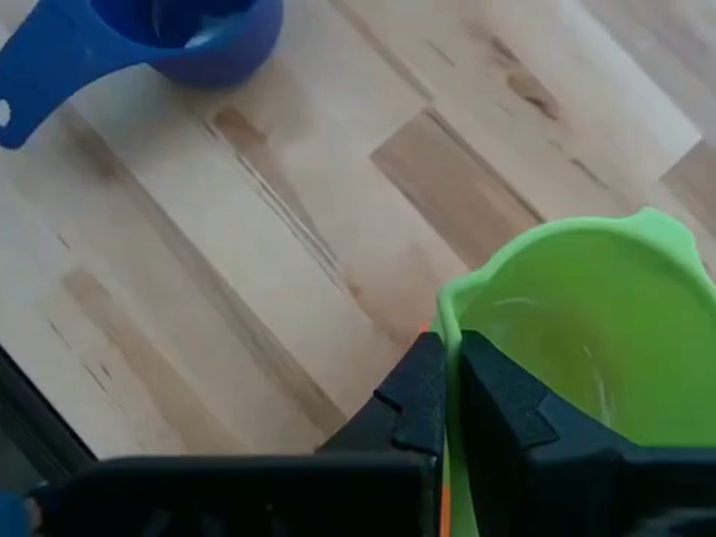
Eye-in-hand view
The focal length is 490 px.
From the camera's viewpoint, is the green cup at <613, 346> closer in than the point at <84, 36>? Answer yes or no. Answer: Yes
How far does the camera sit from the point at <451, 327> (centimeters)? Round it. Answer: 10 cm
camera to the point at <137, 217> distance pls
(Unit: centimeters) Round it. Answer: 24 cm
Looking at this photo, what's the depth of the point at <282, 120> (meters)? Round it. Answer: 0.24 m
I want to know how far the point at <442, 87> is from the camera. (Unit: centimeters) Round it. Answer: 23 cm
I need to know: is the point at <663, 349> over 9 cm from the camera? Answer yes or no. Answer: Yes
